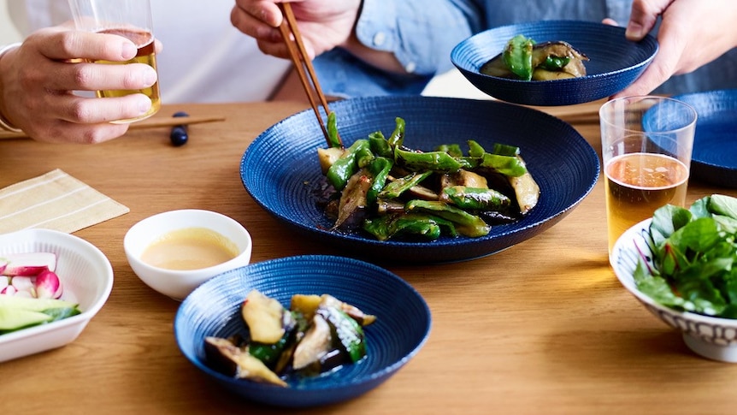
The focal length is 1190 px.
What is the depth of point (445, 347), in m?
0.826
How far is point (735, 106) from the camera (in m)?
1.153
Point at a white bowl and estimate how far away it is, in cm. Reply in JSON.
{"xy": [174, 222], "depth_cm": 92.2}
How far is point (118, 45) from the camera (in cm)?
96.6
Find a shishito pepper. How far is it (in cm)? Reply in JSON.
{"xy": [409, 226], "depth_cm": 90.7}
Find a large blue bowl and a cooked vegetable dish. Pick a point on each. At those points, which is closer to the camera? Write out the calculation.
Large blue bowl: at (425, 129), depth ≈ 111.8 cm
Cooked vegetable dish: at (423, 186), depth ≈ 96.5 cm
Compare the depths: 96.5 < 111.8
Answer: cooked vegetable dish
